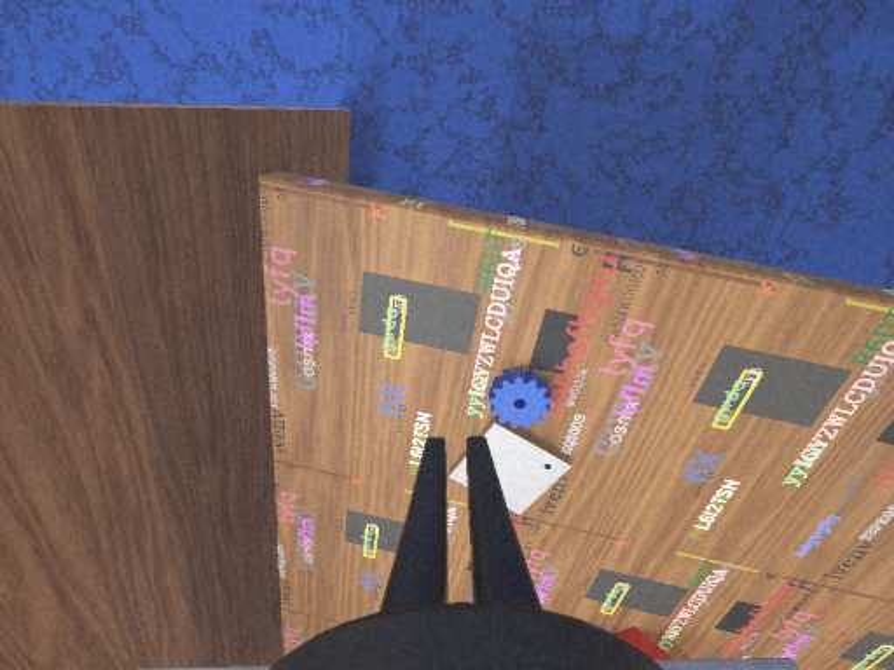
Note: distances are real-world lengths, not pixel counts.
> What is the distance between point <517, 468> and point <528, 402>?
around 7 centimetres
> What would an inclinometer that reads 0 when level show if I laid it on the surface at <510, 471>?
around 0 degrees
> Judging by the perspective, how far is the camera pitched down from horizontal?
around 61 degrees
